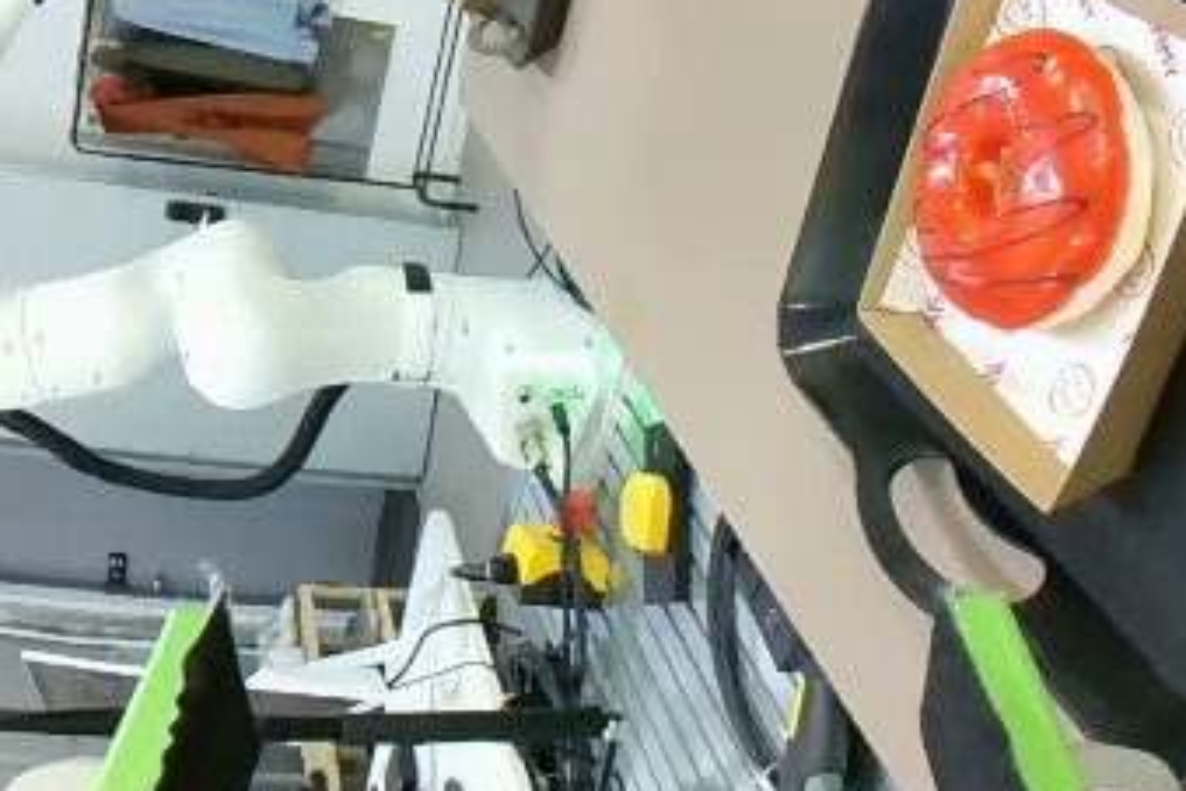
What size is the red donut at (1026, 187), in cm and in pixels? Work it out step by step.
Real size ≈ 9.1 cm
Opposite edges: (995, 328), (1054, 32)
Size in pixels = sqrt((1054 - 995)^2 + (328 - 32)^2) = 302 px
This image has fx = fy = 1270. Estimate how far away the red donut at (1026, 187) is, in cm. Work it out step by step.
Depth = focal length * real size / size in pixels = 1270 * 9.1 / 302 = 38.3 cm
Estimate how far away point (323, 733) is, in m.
0.828
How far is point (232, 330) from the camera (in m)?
1.075
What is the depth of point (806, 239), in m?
0.515
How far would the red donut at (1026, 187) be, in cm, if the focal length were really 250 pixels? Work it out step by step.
Depth = focal length * real size / size in pixels = 250 * 9.1 / 302 = 7.5 cm
